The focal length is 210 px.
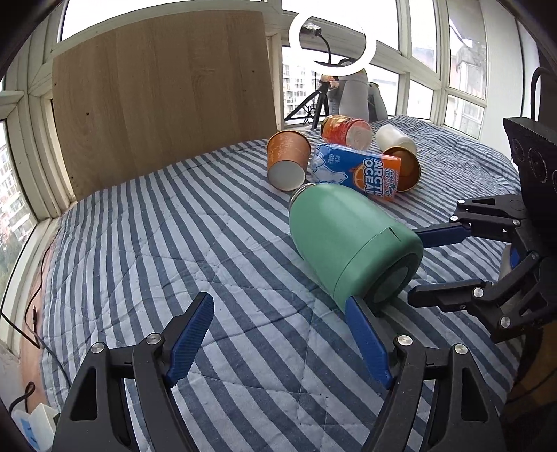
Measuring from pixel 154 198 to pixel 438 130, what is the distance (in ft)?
3.47

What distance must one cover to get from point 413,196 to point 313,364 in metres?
0.30

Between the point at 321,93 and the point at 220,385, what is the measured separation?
2.379 ft

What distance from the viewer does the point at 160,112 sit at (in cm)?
35.8

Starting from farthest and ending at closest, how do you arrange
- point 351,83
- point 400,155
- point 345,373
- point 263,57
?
1. point 351,83
2. point 263,57
3. point 400,155
4. point 345,373

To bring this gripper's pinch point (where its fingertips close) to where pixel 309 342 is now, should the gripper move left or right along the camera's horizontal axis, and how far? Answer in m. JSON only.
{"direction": "right", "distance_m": 0.022}

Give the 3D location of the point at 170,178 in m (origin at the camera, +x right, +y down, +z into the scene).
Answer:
(-0.203, -0.111, 0.354)

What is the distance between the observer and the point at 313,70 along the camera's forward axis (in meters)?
0.50

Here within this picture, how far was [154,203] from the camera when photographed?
0.945ft

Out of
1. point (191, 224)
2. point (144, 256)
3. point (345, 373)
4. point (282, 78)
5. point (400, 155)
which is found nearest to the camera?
point (345, 373)

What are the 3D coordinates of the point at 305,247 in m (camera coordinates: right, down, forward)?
(0.020, 0.008, 0.160)

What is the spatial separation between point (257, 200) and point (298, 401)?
0.24m

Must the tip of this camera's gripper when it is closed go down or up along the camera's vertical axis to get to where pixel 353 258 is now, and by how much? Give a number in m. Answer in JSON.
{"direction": "up", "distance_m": 0.022}

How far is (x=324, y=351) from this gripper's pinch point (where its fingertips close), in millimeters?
55

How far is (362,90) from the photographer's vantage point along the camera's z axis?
61.4 cm

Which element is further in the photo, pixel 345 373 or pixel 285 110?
pixel 285 110

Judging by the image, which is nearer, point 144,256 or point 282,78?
point 144,256

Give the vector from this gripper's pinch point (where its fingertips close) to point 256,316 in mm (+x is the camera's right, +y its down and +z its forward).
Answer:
(-17, 25, 24)

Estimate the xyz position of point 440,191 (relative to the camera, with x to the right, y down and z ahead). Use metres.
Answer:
(0.301, -0.085, 0.309)

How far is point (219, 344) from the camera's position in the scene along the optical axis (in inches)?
5.31

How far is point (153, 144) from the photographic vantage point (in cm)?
38.3

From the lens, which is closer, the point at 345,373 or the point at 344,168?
the point at 345,373

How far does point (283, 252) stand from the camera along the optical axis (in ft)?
0.68

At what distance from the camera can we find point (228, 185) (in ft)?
1.05

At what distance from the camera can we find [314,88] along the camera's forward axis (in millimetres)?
582

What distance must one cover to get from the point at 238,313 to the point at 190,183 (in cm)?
26.3

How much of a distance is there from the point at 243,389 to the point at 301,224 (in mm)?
128
